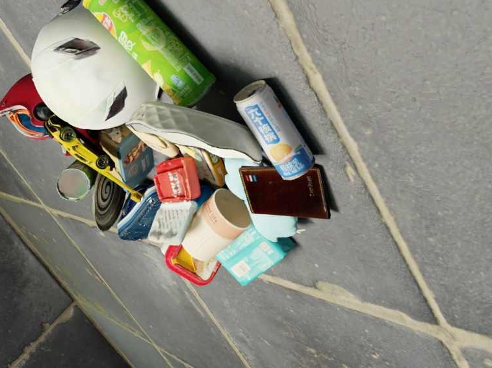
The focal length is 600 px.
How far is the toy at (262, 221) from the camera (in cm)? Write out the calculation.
Edge pixels: (229, 158), (286, 237)
Physical size across the view ≈ 15.8 cm
Size in pixels = √((286 - 229)² + (237 - 158)²) = 97 px
Distance = focal length · physical size / size in pixels = 600 · 15.8 / 97 = 97.7 cm
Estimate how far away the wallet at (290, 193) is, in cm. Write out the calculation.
Edge pixels: (245, 192), (325, 192)
Physical size across the view ≈ 11.9 cm
Size in pixels = 325 - 245 = 80 px
Distance = focal length · physical size / size in pixels = 600 · 11.9 / 80 = 89.2 cm
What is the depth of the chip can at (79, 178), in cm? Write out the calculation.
Edge pixels: (86, 165), (64, 198)
Physical size across the view ≈ 8.9 cm
Size in pixels = √((86 - 64)² + (198 - 165)²) = 40 px
Distance = focal length · physical size / size in pixels = 600 · 8.9 / 40 = 133.5 cm
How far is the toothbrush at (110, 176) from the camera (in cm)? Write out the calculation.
Edge pixels: (80, 161), (138, 201)
Physical size across the view ≈ 13.6 cm
Size in pixels = √((138 - 80)² + (201 - 161)²) = 70 px
Distance = focal length · physical size / size in pixels = 600 · 13.6 / 70 = 116.6 cm
